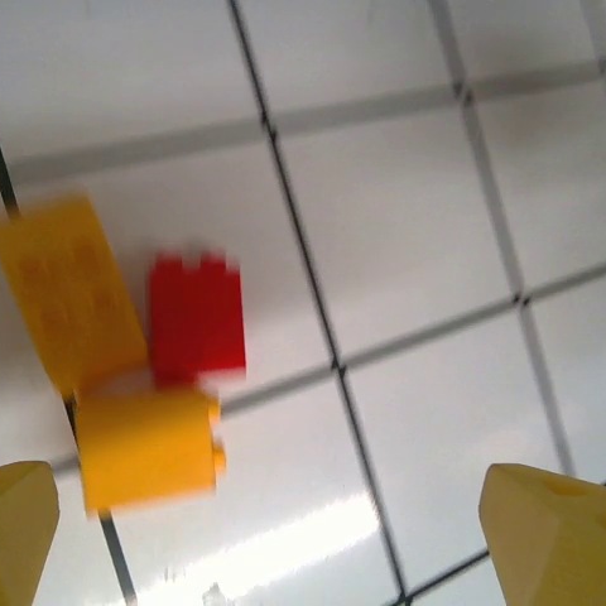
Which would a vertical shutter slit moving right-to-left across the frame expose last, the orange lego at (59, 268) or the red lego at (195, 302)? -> the orange lego
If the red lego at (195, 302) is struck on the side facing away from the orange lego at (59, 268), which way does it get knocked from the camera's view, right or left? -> left
